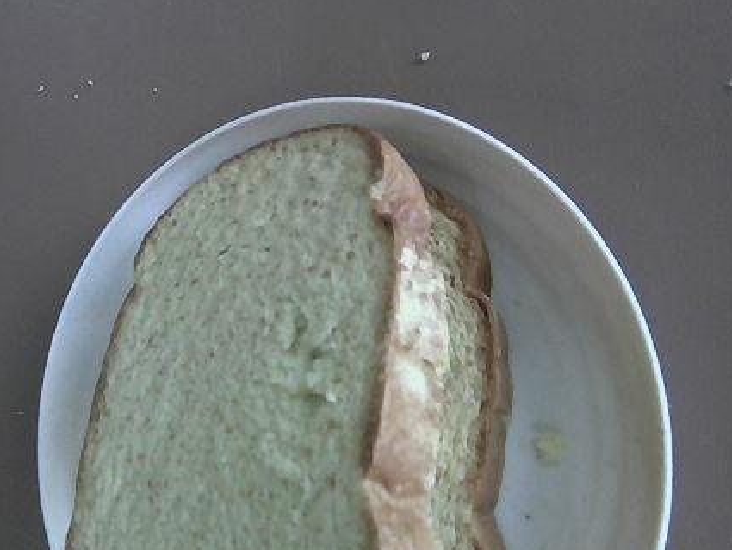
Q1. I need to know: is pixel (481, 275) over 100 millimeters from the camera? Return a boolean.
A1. true

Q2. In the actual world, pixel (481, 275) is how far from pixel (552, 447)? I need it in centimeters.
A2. Roughly 5.1 centimeters.

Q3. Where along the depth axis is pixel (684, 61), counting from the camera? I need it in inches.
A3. 9.1 inches from the camera.

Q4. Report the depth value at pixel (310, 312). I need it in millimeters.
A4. Close to 180 millimeters.

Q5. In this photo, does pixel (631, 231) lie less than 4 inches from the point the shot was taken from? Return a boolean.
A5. false

